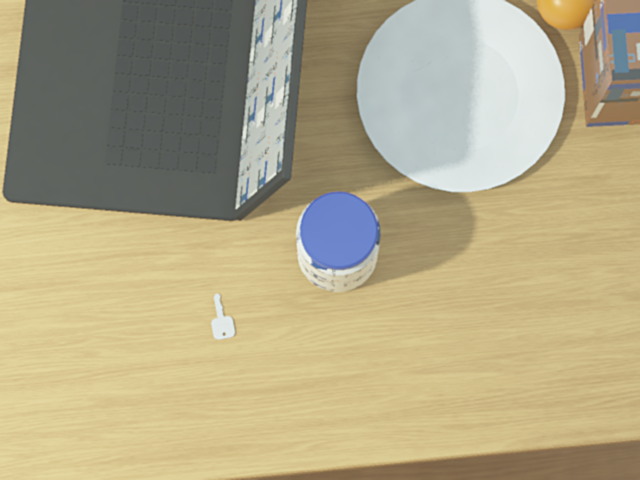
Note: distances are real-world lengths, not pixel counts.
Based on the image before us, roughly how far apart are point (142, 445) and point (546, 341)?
41.3cm

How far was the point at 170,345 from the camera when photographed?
187.1cm

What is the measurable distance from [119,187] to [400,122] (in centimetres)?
29.1

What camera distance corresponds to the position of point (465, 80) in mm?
1919

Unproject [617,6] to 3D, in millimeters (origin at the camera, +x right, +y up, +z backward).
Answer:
(278, 218, -1760)

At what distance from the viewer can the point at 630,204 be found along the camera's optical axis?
189.9 centimetres

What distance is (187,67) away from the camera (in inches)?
75.27

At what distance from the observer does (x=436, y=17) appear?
6.309 feet

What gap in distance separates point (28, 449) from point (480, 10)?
63.4cm

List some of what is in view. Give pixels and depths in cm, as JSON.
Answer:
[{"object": "plate", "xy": [460, 92], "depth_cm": 191.6}, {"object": "key", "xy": [222, 322], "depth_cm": 187.3}]

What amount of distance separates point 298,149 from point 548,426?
0.37 metres

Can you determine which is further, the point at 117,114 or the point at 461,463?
the point at 461,463

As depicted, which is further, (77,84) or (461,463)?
(461,463)

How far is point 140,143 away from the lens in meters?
1.90

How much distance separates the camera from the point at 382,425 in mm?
1857

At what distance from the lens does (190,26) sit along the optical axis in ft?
6.30

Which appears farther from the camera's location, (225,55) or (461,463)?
(461,463)

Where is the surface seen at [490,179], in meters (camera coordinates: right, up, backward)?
(0.171, 0.061, -1.886)
